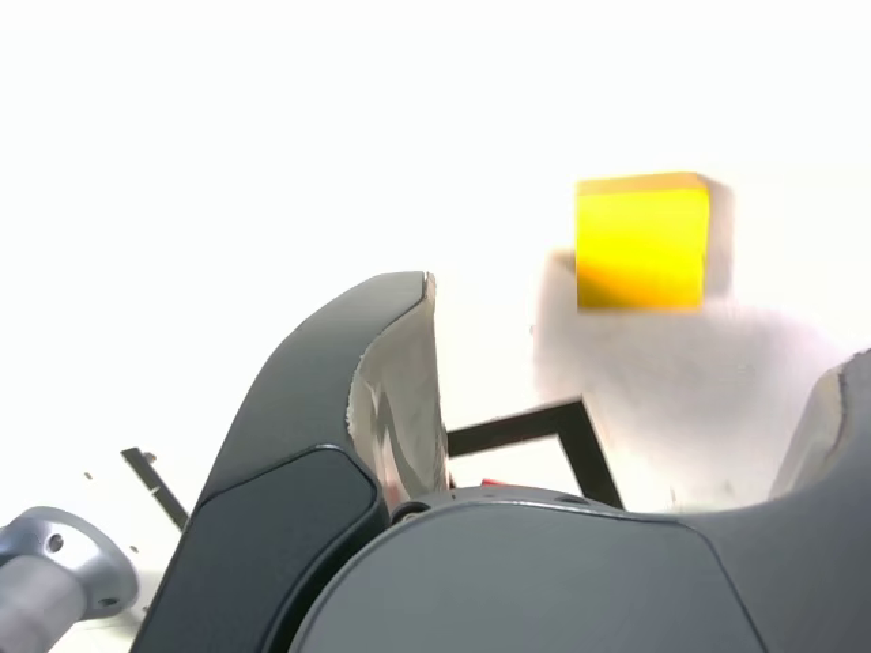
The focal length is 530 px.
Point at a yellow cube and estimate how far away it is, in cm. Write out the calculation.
Pixel: (641, 240)
Opposite edges: (643, 176), (643, 309)
Apparent span = 309 - 176 = 133 px
Actual span ~ 4.8 cm
Depth = focal length * actual span / apparent span = 530 * 4.8 / 133 = 19.1 cm
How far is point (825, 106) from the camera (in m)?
0.177
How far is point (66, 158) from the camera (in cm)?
25.7
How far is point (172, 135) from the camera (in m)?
0.238
